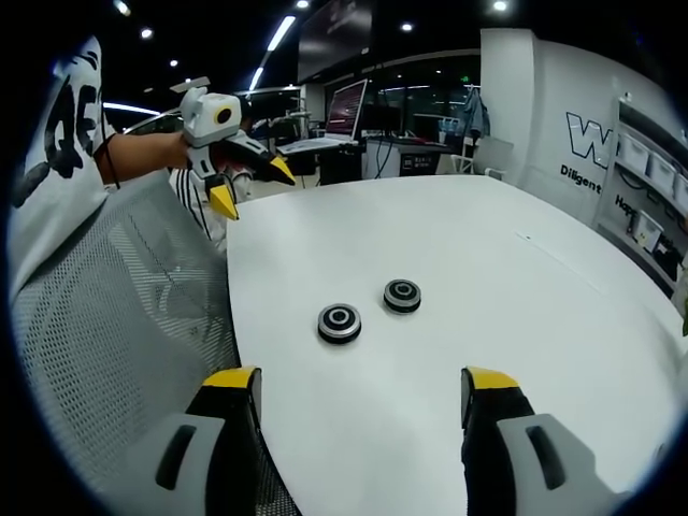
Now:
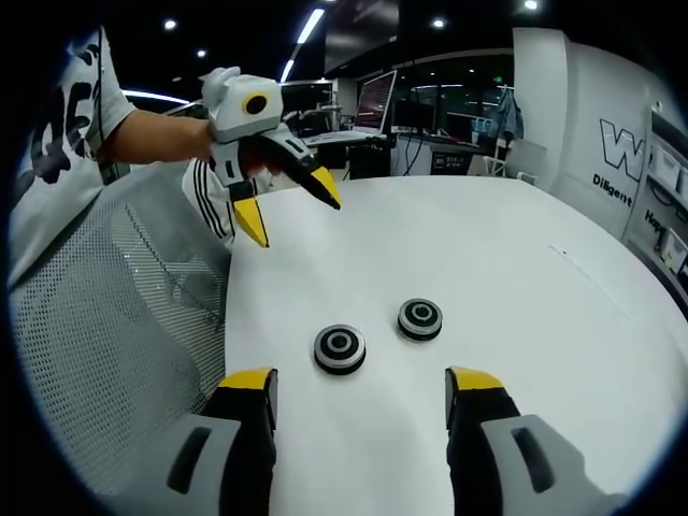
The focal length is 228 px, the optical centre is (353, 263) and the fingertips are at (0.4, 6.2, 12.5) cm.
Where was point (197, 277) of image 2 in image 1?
[198, 283]
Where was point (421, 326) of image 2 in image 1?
[404, 299]
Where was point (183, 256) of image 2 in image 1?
[184, 263]
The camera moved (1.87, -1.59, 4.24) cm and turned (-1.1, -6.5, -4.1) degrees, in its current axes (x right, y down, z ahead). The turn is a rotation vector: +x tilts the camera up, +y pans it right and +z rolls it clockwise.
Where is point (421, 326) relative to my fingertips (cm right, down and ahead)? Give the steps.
In image 1: (404, 299)
Lens distortion: too large to triangulate
Depth ~ 19.1 cm
Right of the camera ~ 6.1 cm
Down from the camera ~ 5.6 cm
Offset = (right, down, depth) - fingertips = (6.1, 5.6, 19.1) - (0.4, 6.2, 12.5) = (5.7, -0.6, 6.6) cm
Would the fingertips close on that exact spot? no
